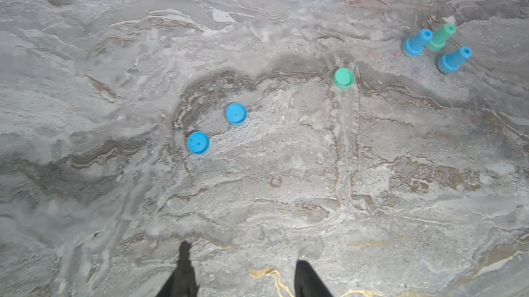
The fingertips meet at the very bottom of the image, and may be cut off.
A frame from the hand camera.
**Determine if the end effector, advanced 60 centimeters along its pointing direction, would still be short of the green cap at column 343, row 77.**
No.

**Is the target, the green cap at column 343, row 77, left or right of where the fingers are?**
That's right.

